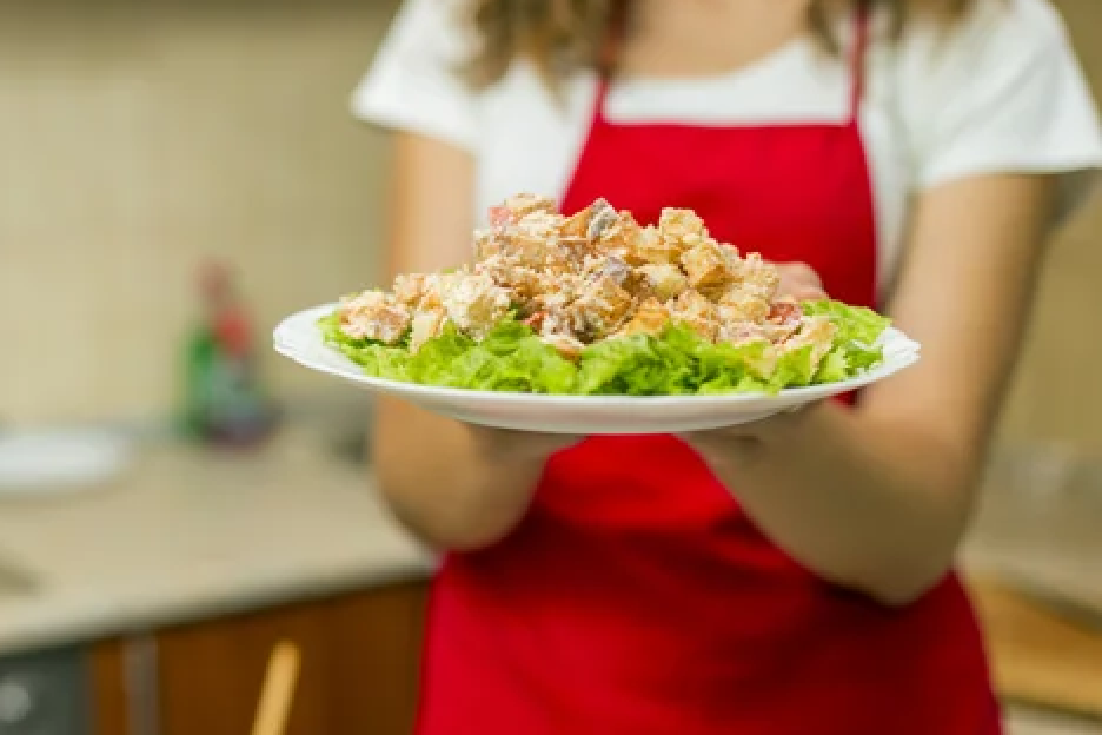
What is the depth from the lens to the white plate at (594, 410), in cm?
77.2
